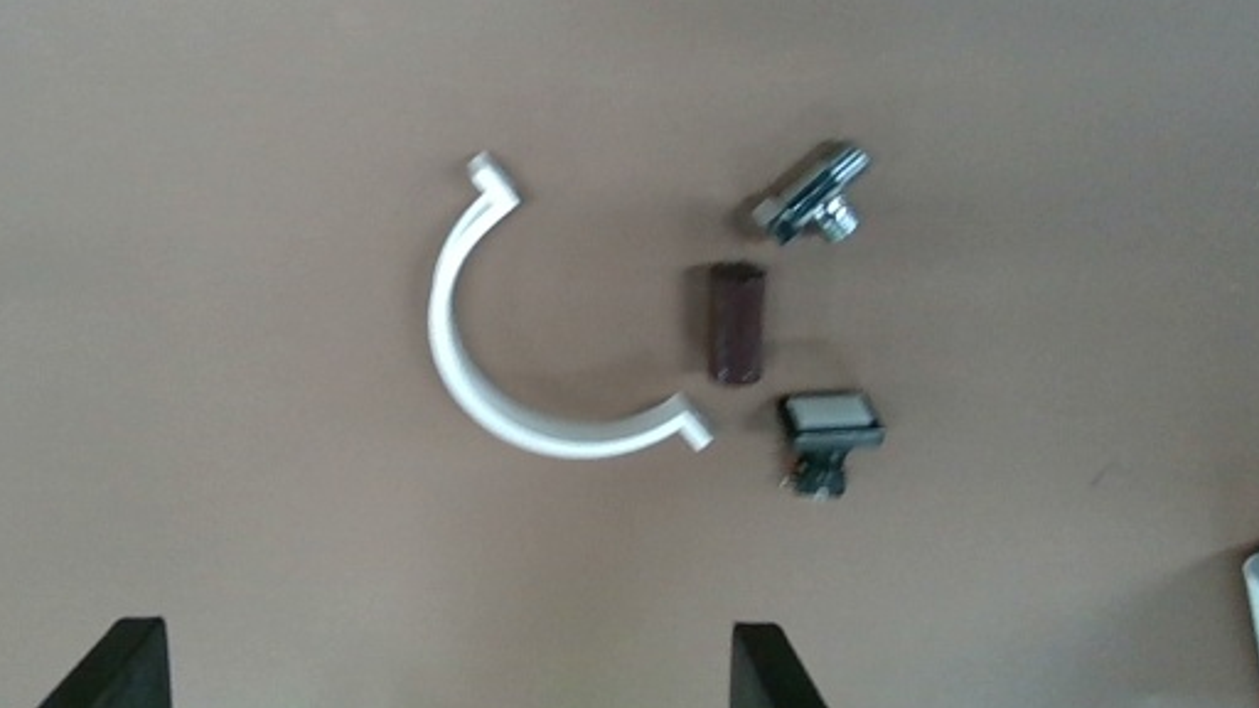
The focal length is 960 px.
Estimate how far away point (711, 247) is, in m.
0.50
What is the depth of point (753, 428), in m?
0.55
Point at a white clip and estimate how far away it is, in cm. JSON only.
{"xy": [485, 404], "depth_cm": 51.5}
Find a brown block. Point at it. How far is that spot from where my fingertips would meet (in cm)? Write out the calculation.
Where the fingertips would meet: pixel (449, 675), depth ≈ 16.4 cm
Brown block: pixel (734, 320), depth ≈ 48.9 cm
Forward = object depth − fingertip depth = 48.9 − 16.4 = 32.5 cm
Right of the fingertips ≈ 12.5 cm
Down from the fingertips ≈ -5.9 cm
Straight-line distance = √(forward² + right² + down²) = √(32.5² + 12.5² + (-5.9)²) = 35.3 cm
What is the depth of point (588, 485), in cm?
56.0
